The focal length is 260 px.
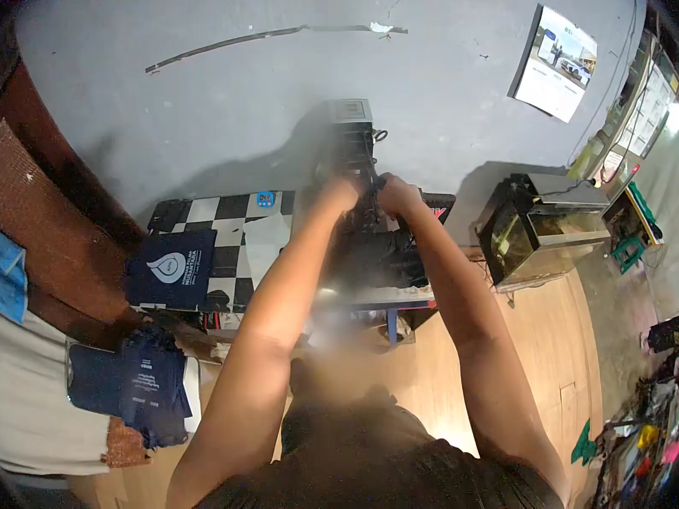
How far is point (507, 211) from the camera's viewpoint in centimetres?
118.9

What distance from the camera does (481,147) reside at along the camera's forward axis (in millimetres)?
934

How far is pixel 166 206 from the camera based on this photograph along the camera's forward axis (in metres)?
1.00

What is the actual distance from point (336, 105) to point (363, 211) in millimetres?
369

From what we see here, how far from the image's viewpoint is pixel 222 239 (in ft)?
2.99

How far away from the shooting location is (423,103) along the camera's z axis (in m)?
0.77

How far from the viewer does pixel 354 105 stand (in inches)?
28.19

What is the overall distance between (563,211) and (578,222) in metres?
0.15

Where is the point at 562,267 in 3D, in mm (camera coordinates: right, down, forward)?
(1427, 85, 1206)

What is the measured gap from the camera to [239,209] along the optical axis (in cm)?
97.7

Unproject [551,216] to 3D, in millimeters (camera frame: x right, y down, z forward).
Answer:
(1082, -189, 988)

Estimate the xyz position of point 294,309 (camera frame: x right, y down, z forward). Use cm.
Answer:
(-6.3, 7.7, 35.8)

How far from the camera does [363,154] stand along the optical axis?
68.4 cm

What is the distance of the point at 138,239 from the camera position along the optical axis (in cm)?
93.0

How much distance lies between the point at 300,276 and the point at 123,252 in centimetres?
106.0
